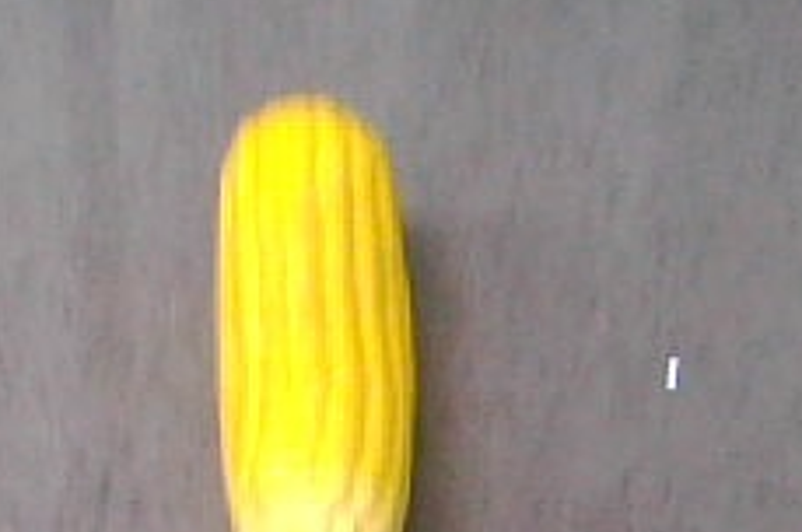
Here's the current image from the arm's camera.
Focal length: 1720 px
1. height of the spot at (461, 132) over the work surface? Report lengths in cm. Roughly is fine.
0
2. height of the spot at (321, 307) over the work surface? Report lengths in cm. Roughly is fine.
5
